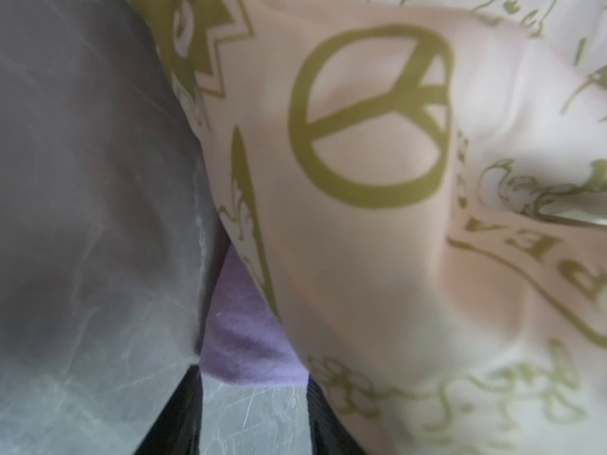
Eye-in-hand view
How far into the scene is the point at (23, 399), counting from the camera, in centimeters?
7.7cm

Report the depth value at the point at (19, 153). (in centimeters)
6.6cm

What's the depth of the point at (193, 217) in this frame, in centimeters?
11.2cm

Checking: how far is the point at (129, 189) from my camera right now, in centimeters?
9.1cm

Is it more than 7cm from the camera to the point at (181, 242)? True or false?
True

